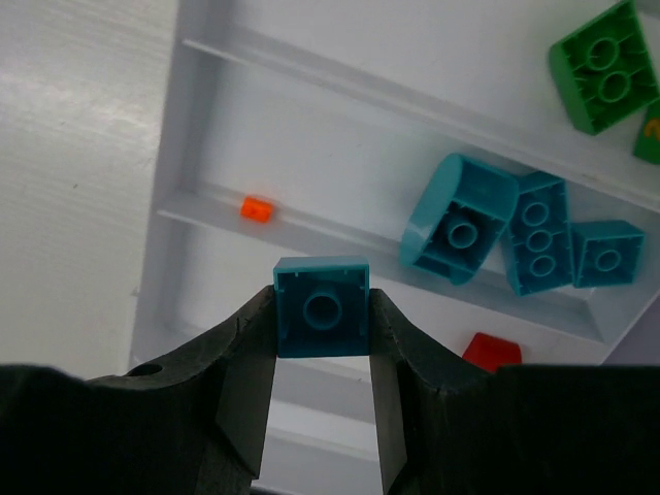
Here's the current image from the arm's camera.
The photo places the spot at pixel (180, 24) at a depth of 16.1 centimetres.
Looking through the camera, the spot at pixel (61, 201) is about 23.6 centimetres away.
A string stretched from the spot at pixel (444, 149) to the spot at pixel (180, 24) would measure 13.6 centimetres.
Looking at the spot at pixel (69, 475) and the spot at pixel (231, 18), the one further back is the spot at pixel (231, 18).
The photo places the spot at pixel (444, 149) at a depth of 21.3 centimetres.
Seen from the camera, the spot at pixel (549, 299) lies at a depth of 25.0 centimetres.
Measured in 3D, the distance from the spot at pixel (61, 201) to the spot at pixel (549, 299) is 30.1 centimetres.
